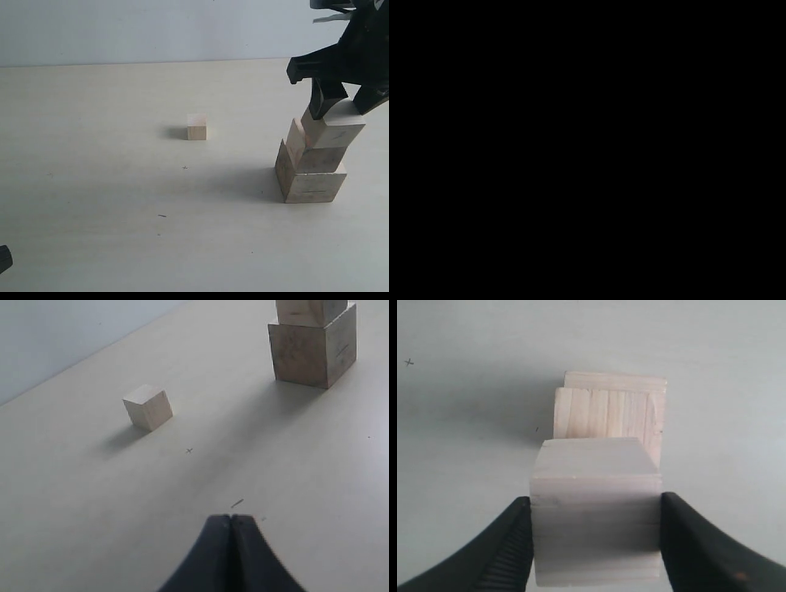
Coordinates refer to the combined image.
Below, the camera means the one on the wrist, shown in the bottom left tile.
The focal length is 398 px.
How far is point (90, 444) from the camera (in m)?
0.495
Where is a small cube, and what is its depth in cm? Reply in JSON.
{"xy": [148, 407], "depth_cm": 46.3}
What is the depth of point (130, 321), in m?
0.774
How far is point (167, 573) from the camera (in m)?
0.317
